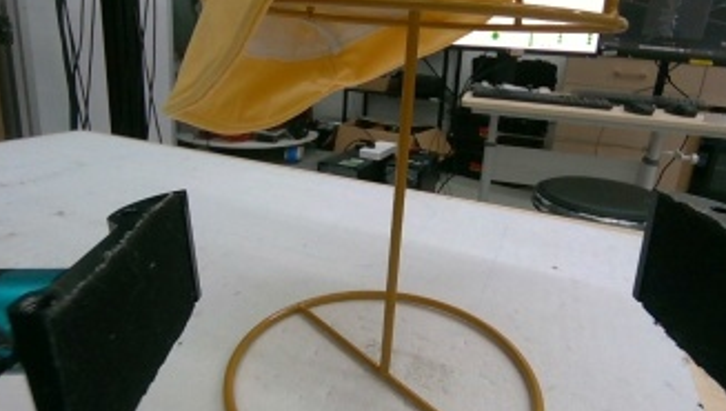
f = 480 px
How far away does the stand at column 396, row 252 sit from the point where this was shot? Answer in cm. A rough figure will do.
approximately 23 cm
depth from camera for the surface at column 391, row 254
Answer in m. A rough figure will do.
approximately 0.23 m
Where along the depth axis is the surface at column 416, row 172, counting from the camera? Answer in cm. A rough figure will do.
approximately 189 cm
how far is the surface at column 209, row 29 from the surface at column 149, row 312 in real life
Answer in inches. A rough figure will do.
approximately 4 in
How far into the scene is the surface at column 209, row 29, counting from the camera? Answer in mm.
approximately 158 mm
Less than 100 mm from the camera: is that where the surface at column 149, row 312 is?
yep
